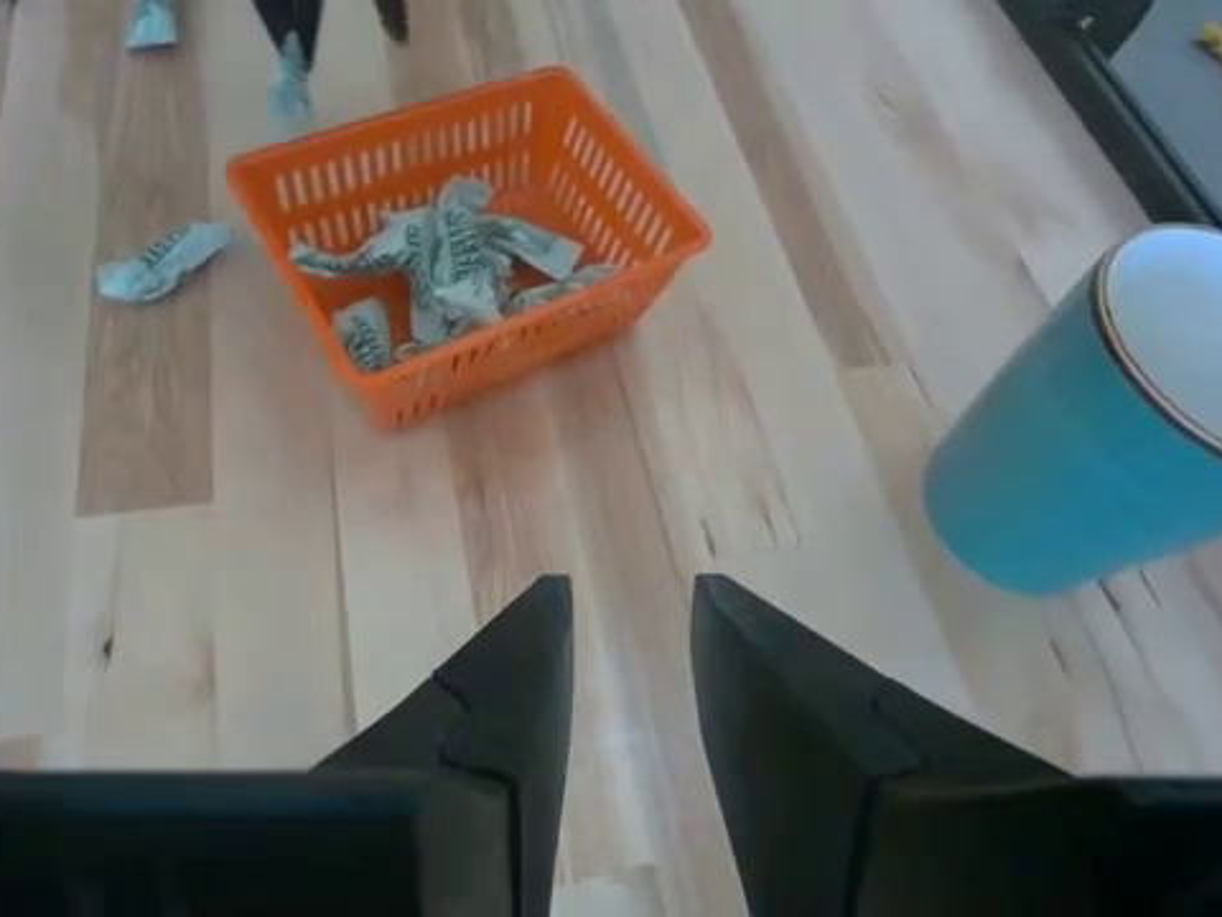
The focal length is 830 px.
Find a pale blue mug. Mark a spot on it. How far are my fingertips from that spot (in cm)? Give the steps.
Where the fingertips would meet: at (638, 606), depth ≈ 10.9 cm
Pale blue mug: at (1167, 421), depth ≈ 22.8 cm
Forward = object depth - fingertip depth = 22.8 - 10.9 = 11.9 cm
Right of the fingertips ≈ 15.9 cm
Down from the fingertips ≈ -3.0 cm
Straight-line distance = √(forward² + right² + down²) = √(11.9² + 15.9² + (-3.0)²) = 20.1 cm
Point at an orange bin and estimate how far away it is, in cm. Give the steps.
Location: (520, 131)
Edge pixels: (425, 105), (536, 365)
Size in pixels = √((536 - 425)² + (365 - 105)²) = 283 px
Real size ≈ 11.4 cm
Depth = focal length × real size / size in pixels = 830 × 11.4 / 283 = 33.4 cm
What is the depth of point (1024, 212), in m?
0.437
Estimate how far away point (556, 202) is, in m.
0.381
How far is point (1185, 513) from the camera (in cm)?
24.6
